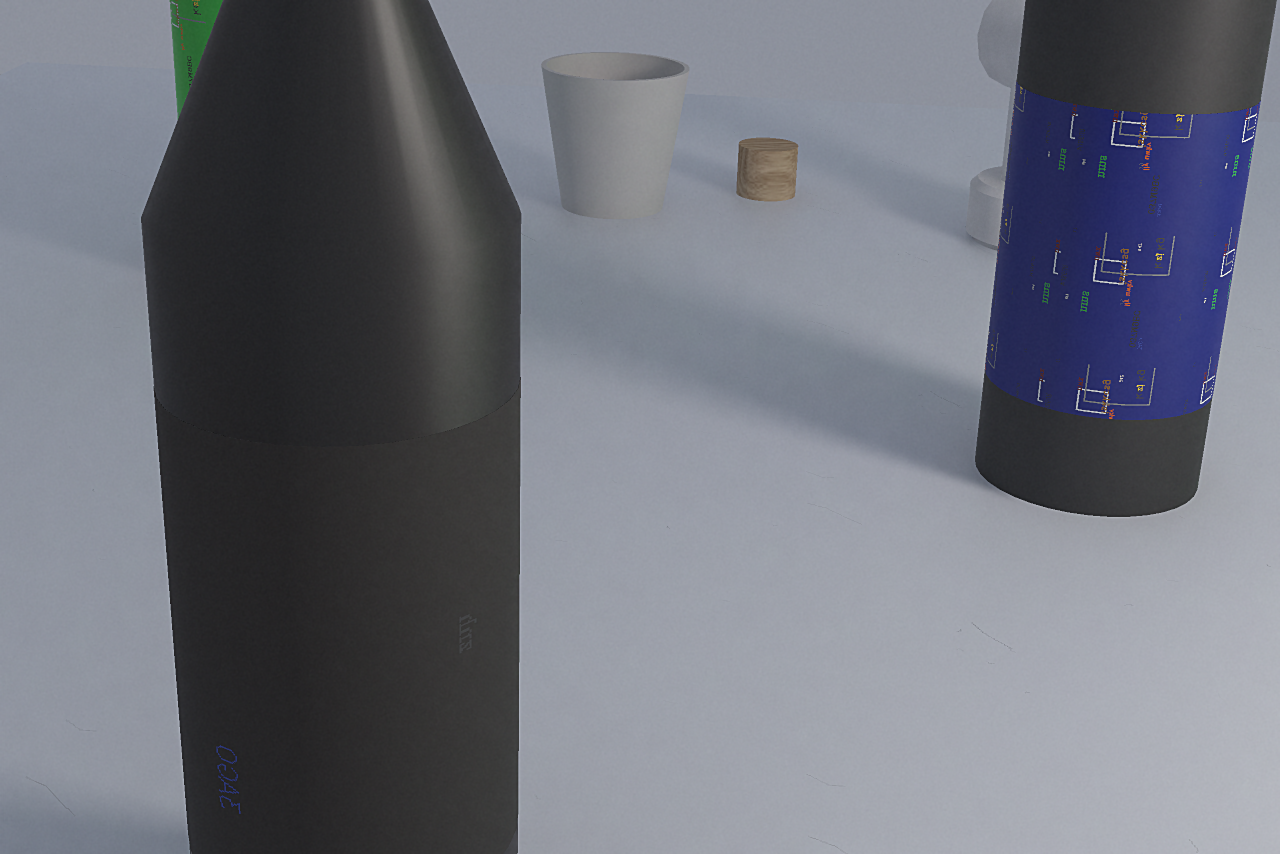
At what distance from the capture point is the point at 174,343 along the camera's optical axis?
348mm

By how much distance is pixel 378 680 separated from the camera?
365mm

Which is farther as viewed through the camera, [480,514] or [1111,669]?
[1111,669]

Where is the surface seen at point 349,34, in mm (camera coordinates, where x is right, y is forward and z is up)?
(-54, 332, 73)

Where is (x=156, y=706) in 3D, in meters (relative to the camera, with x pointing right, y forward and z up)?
(-0.145, 0.538, -0.084)

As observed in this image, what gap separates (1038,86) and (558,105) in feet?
1.410

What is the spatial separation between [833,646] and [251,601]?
268mm

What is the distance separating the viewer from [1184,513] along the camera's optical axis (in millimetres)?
690

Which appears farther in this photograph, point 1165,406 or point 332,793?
point 1165,406

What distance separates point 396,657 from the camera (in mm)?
365

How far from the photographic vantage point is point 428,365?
1.133 feet

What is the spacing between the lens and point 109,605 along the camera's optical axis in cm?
59.5

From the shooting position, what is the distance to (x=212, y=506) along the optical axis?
355 mm

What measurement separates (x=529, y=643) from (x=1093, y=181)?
260 millimetres

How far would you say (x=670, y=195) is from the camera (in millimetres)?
1103

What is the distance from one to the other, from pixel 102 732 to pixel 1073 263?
0.372 metres

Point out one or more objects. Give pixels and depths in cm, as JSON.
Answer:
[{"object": "cup", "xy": [613, 129], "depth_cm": 102.0}]

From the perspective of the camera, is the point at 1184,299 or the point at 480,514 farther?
the point at 1184,299
